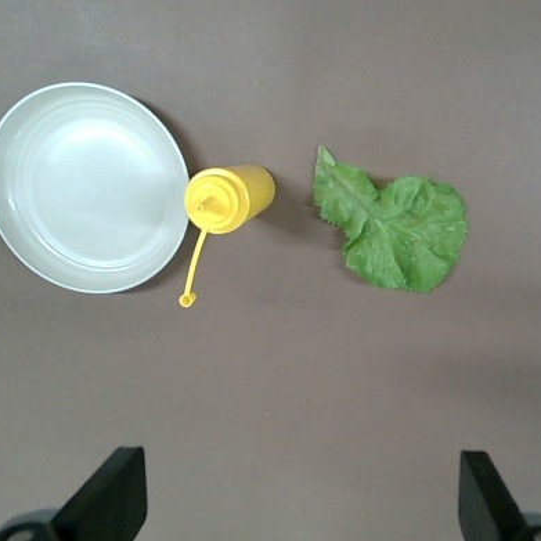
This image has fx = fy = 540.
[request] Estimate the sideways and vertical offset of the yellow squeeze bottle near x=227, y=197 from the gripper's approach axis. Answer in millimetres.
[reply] Left by 67 millimetres and up by 84 millimetres
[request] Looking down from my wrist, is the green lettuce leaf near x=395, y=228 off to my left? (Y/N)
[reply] N
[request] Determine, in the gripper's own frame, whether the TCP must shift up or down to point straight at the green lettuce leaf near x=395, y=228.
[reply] Up
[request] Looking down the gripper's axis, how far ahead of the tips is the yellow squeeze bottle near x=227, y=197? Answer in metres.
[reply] About 0.222 metres
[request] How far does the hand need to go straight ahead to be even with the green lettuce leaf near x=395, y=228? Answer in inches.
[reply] About 14.2 inches
